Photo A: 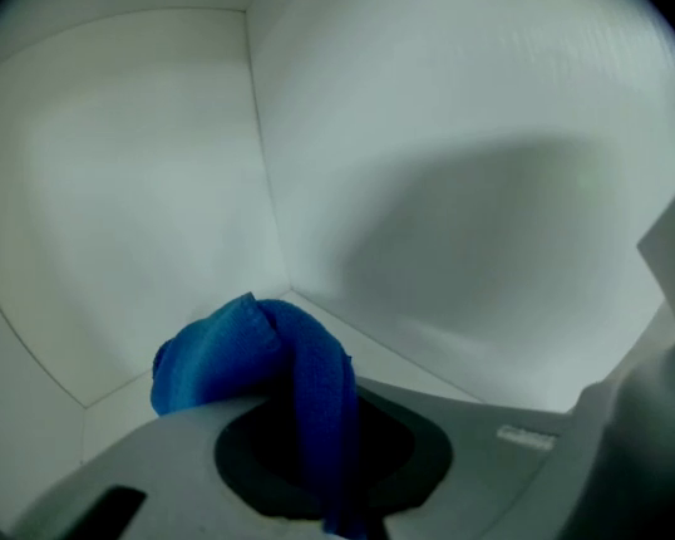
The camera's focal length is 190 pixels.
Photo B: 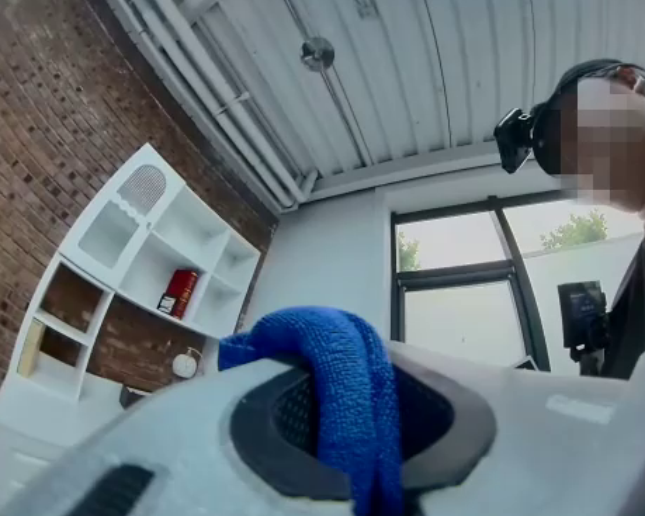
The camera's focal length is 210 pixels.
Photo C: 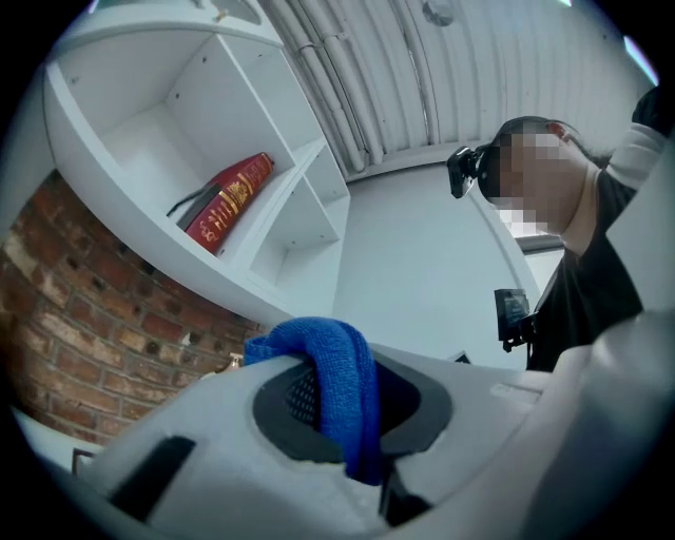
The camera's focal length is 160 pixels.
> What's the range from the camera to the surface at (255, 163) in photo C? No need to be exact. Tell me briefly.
11 inches.
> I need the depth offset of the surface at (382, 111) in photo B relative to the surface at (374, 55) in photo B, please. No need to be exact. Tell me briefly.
The gap is 14 inches.
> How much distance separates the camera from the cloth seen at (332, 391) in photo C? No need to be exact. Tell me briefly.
3 inches or so.
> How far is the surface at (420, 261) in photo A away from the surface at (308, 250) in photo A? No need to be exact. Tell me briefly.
Estimated: 4 inches.
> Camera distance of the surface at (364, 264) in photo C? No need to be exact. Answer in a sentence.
The camera is 36 inches from the surface at (364, 264) in photo C.
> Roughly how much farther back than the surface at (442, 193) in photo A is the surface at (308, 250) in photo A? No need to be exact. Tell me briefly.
3 inches, approximately.
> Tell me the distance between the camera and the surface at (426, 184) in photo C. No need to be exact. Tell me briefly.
Its depth is about 43 inches.
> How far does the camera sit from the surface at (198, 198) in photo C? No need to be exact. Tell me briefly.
I'd say 7 inches.
